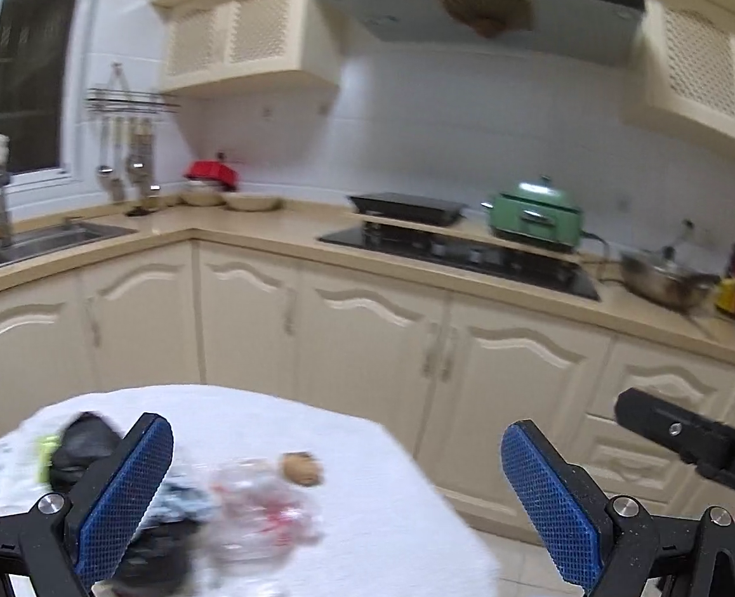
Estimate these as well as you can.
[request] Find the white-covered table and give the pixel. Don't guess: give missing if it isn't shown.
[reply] <366, 561>
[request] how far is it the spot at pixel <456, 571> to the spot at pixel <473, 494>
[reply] about 961 millimetres
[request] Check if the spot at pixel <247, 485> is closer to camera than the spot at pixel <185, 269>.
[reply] yes
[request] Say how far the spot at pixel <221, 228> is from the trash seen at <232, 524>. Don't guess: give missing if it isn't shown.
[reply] about 1033 millimetres
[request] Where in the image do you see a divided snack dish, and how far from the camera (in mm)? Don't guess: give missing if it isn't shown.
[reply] missing
